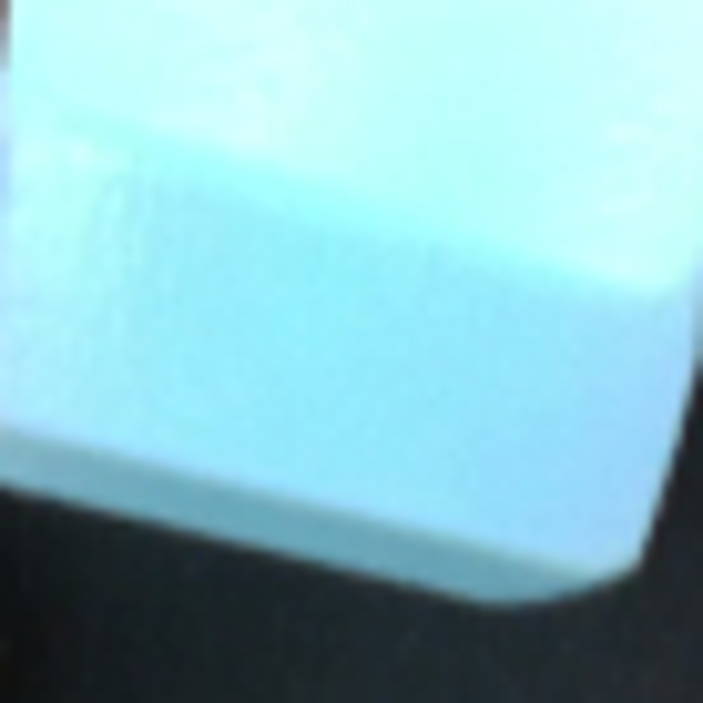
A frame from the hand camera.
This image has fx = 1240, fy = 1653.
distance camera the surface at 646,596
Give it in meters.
Roughly 0.153 meters
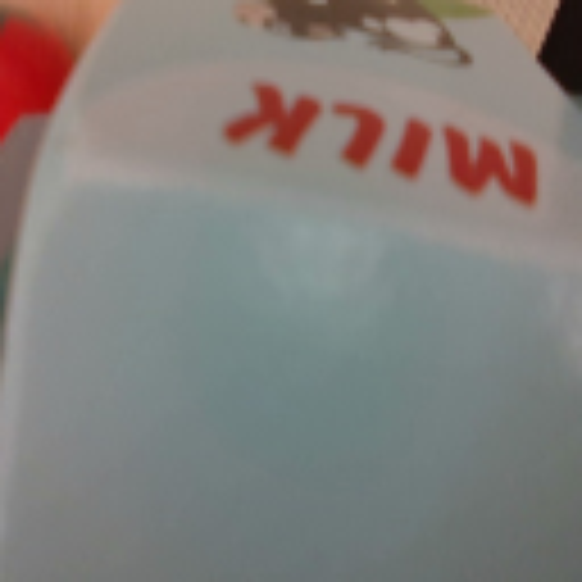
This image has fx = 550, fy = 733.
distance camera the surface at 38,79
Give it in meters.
Roughly 0.165 meters
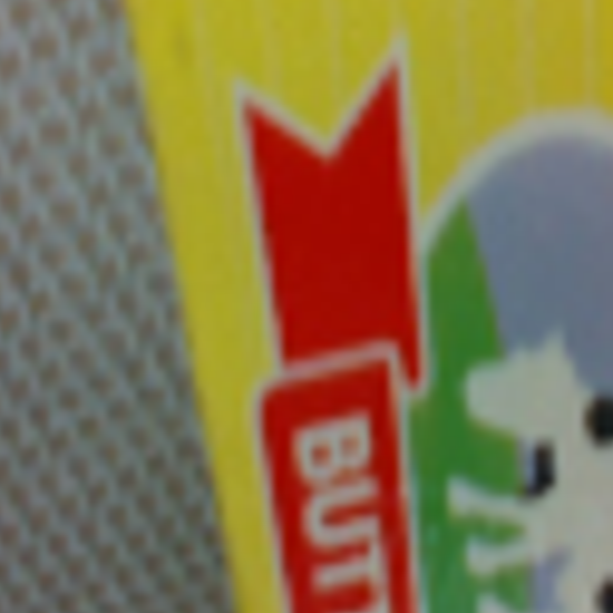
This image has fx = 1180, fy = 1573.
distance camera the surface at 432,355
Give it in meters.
Roughly 0.064 meters
